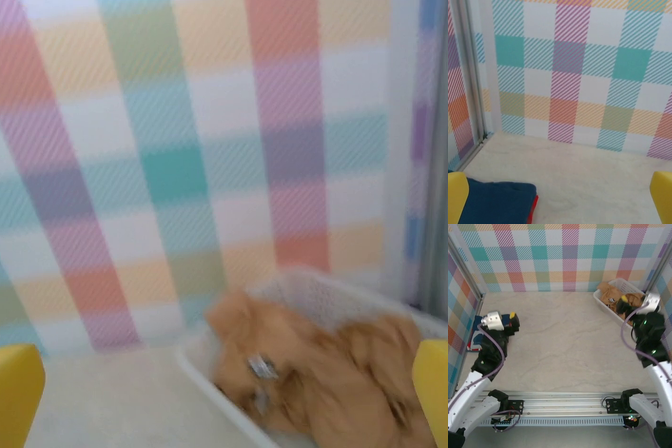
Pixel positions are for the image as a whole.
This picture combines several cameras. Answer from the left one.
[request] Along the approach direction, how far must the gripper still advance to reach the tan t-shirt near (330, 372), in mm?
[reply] 252 mm in the pointing direction.
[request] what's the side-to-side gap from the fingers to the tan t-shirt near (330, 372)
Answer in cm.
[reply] Roughly 12.8 cm to the right for the tan t-shirt near (330, 372).
